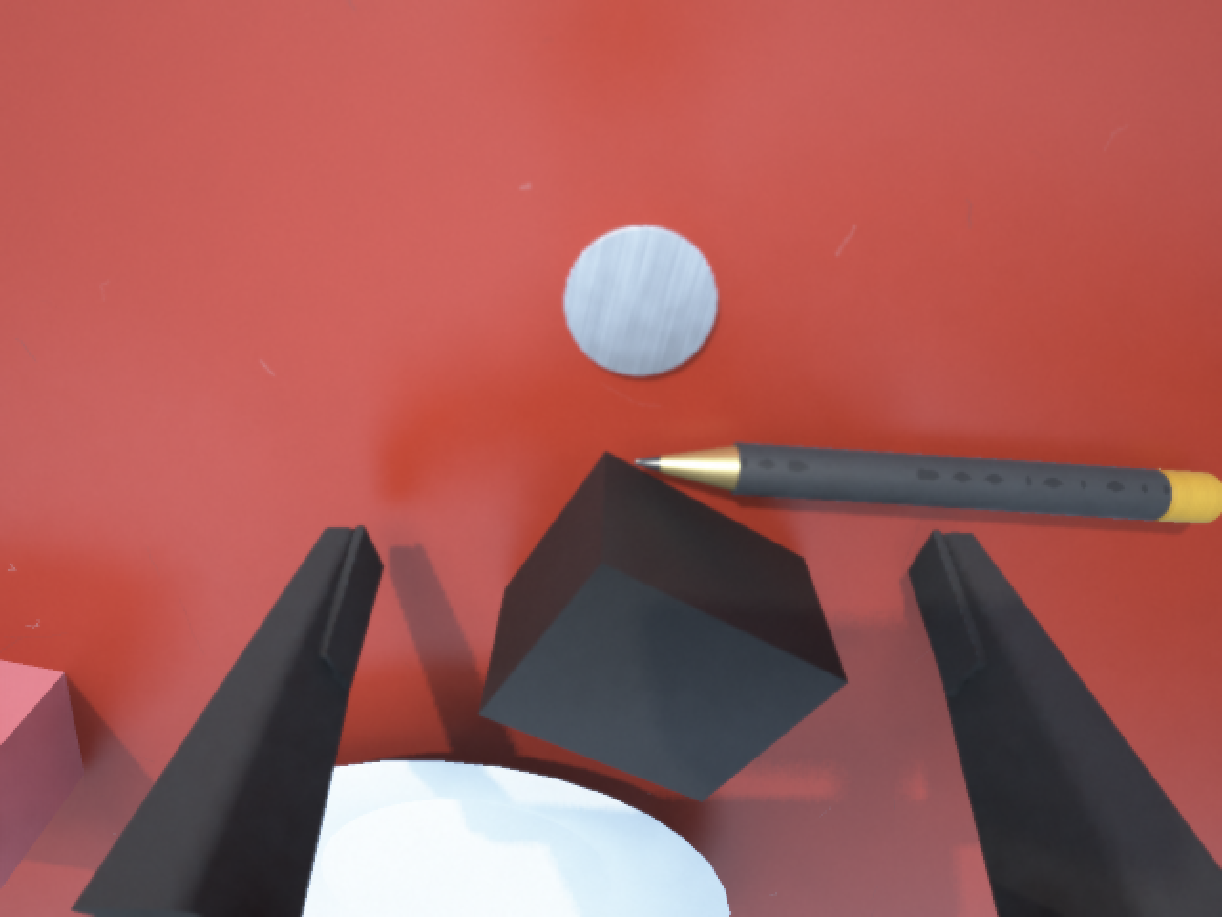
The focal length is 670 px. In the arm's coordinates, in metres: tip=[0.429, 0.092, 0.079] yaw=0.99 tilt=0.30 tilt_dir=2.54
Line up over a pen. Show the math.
Pen: at (949, 482)
Going straight down, the gripper lands at: (643, 508)
Gap right in the image ~ 0.054 m
Gap up in the image ~ 0.013 m
Image right, in the arm's axes = (cos(yaw), sin(yaw)) = (cos(0.99), sin(0.99)) = (0.549, 0.836)
Image up, in the arm's axes = (-sin(yaw), cos(yaw)) = (-0.836, 0.549)
Move = gap right * image right + gap up * image up = 0.054 * (0.549, 0.836) + 0.013 * (-0.836, 0.549) = (0.019, 0.052) m
New position = tip + move = (0.429, 0.092) + (0.019, 0.052) = (0.448, 0.144) m
Distance to move = sqrt(0.019**2 + 0.052**2) = 0.055 m
Already lined up (within 0.02 m)? 0.055 >= 0.02, so no
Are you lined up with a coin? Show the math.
Coin: at (640, 300)
Going straight down, the gripper lands at: (643, 508)
Gap right in the image ~ -0.001 m
Gap up in the image ~ 0.044 m
Image right, in the arm's axes = (cos(yaw), sin(yaw)) = (cos(0.99), sin(0.99)) = (0.549, 0.836)
Image up, in the arm's axes = (-sin(yaw), cos(yaw)) = (-0.836, 0.549)
Move = gap right * image right + gap up * image up = -0.001 * (0.549, 0.836) + 0.044 * (-0.836, 0.549) = (-0.037, 0.023) m
New position = tip + move = (0.429, 0.092) + (-0.037, 0.023) = (0.392, 0.115) m
Distance to move = sqrt((-0.037)**2 + 0.023**2) = 0.044 m
Lined up (within 0.02 m)? 0.044 >= 0.02, so no
